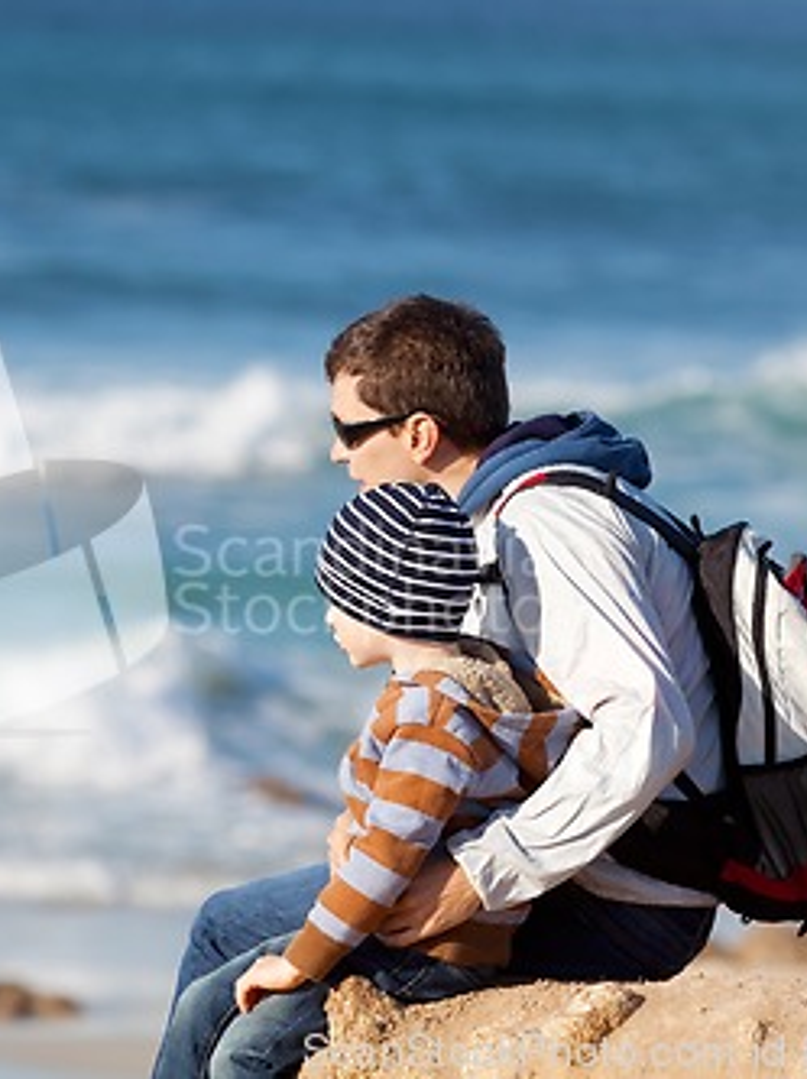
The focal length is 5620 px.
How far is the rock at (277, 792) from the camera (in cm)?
2150.8
